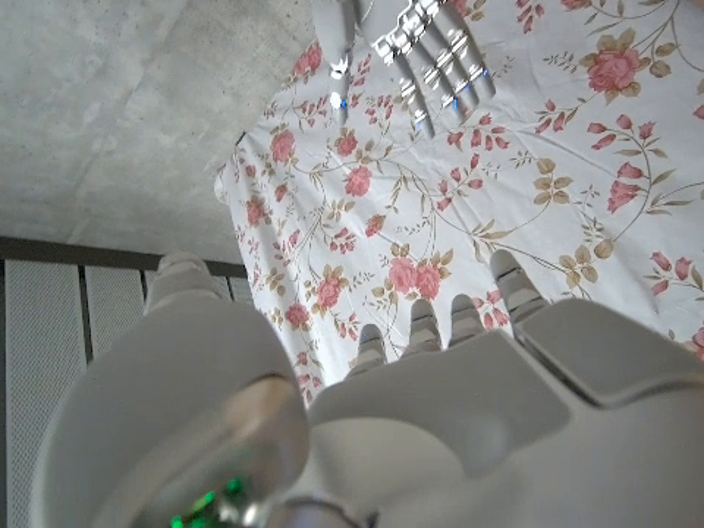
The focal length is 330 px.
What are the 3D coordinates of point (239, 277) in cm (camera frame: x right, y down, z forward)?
(-53.9, 6.3, 159.4)

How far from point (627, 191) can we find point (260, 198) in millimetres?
724

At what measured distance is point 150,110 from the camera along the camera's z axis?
92.3cm

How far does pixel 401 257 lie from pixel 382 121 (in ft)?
0.863

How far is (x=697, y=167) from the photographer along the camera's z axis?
1.205 ft

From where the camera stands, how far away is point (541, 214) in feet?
1.489

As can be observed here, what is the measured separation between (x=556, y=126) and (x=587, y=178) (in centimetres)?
8.4

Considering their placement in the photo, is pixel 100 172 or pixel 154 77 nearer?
pixel 154 77

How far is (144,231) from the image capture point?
4.172 ft

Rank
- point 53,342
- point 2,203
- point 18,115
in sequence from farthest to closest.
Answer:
point 53,342, point 2,203, point 18,115

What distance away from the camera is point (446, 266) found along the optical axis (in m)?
0.523

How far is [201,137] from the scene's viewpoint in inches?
41.14

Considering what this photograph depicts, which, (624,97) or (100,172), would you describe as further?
(100,172)

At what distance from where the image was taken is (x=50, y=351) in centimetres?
109.8

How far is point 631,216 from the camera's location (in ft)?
1.296

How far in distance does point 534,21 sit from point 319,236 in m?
0.494

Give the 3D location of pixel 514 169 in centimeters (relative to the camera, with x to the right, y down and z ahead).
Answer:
(24.5, -13.1, 48.7)

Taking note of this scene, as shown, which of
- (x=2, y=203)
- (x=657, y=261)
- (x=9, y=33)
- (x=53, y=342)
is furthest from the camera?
(x=53, y=342)

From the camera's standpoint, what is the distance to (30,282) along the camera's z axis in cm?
112.1

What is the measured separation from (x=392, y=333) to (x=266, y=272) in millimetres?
361

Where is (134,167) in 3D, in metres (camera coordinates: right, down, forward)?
(-0.674, -0.273, 1.045)

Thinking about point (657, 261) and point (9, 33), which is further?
point (9, 33)

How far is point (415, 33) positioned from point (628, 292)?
1.212 ft
